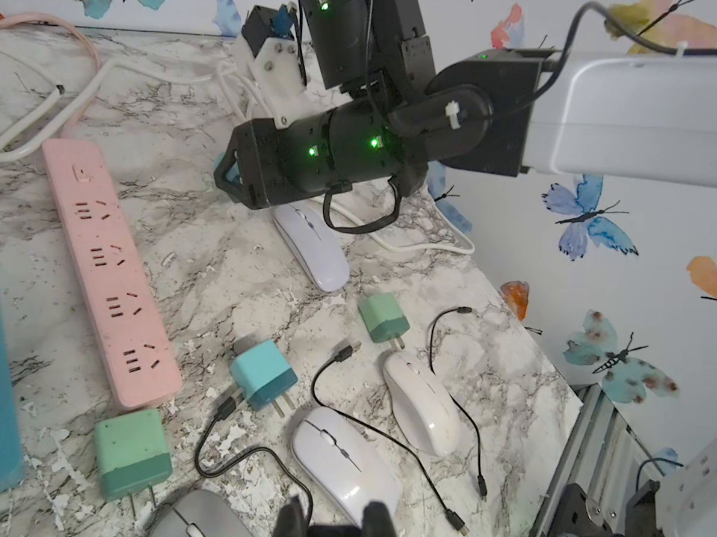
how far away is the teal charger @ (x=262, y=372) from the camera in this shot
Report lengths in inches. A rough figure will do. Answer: 13
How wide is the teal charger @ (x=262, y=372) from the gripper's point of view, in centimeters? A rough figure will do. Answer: 4
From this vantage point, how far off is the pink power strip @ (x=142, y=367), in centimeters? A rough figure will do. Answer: 29
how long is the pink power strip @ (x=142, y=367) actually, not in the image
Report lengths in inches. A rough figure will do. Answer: 9
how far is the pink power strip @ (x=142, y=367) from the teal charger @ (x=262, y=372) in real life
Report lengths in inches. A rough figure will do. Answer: 4
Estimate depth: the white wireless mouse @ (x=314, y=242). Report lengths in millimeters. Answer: 461
